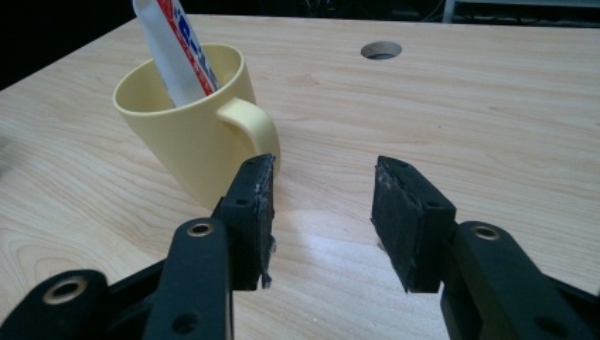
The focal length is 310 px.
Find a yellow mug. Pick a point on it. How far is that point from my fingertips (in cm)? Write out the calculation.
Where the fingertips would meet: at (323, 187), depth ≈ 11.2 cm
Yellow mug: at (203, 136), depth ≈ 18.3 cm
Ahead = object depth − fingertip depth = 18.3 − 11.2 = 7.1 cm
Right of the fingertips ≈ -6.6 cm
Down from the fingertips ≈ -2.6 cm
Straight-line distance = √(ahead² + right² + down²) = √(7.1² + (-6.6)² + (-2.6)²) = 10.0 cm
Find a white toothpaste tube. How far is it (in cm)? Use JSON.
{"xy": [173, 44], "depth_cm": 15.6}
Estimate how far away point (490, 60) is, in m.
0.33
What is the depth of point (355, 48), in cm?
39.3
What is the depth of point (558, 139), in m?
0.24
